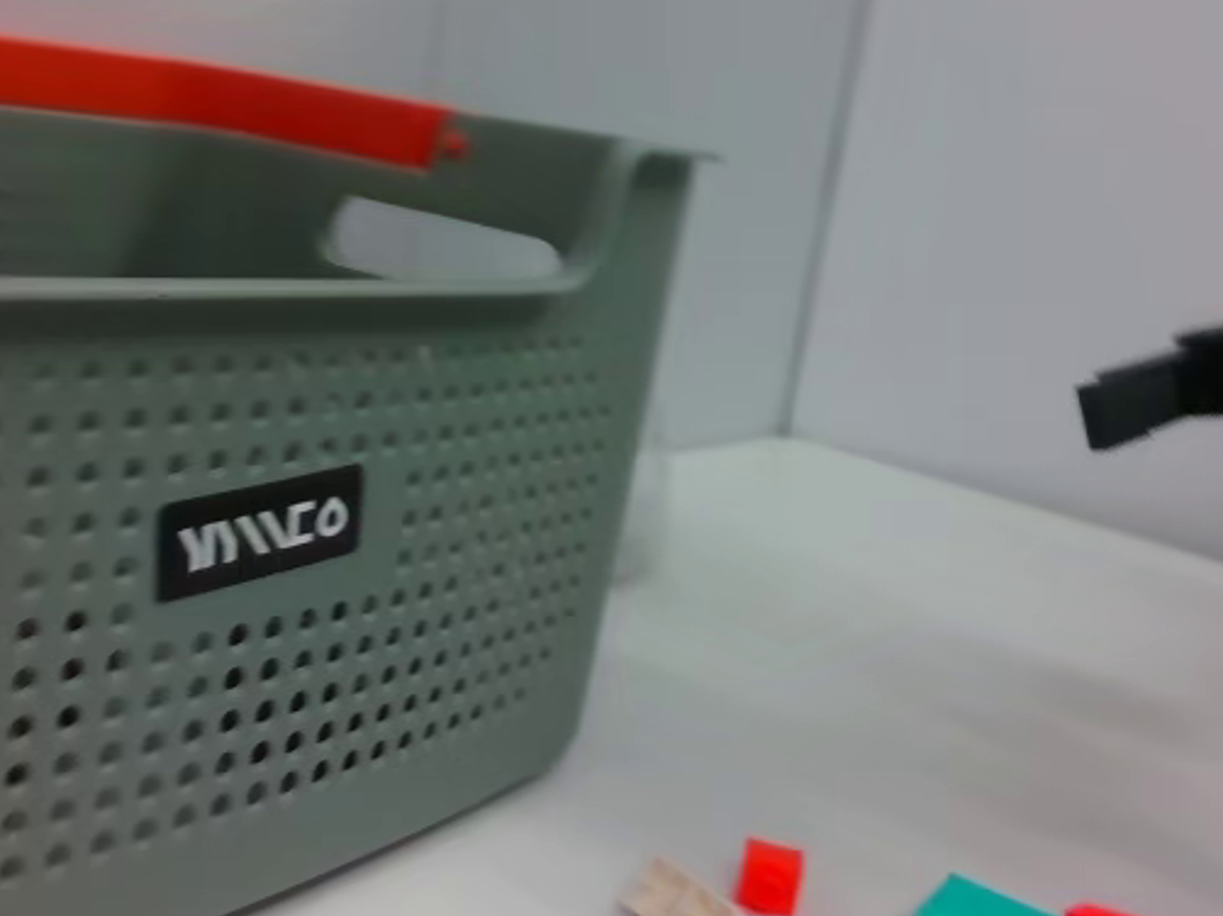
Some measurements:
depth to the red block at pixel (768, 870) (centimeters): 40.1
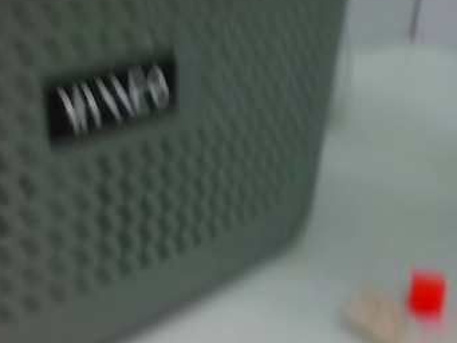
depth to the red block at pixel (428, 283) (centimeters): 38.1
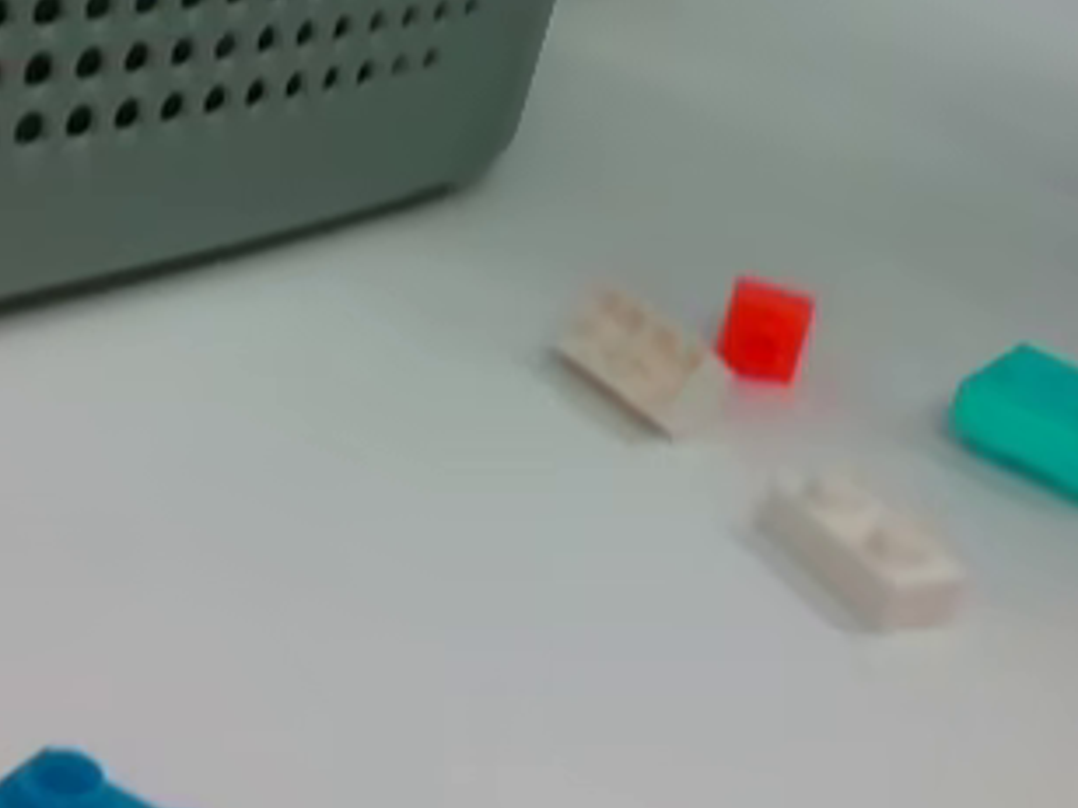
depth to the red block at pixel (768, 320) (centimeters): 40.4
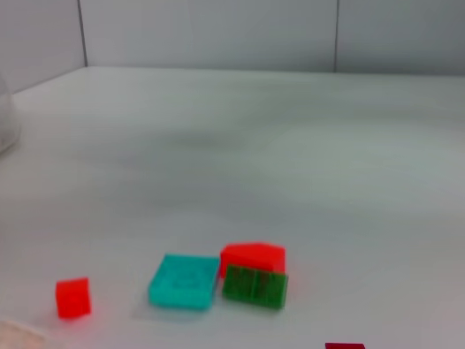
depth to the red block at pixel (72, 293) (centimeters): 26.6
